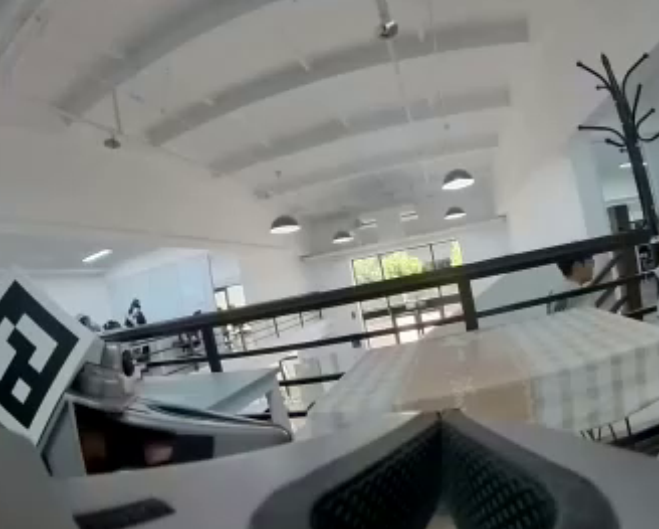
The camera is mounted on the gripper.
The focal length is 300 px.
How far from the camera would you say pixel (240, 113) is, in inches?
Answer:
163.6 inches
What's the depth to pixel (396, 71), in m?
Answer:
3.302 meters
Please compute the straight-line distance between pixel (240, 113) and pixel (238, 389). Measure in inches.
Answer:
160.5 inches
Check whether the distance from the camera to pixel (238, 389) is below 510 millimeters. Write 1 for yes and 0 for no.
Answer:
0
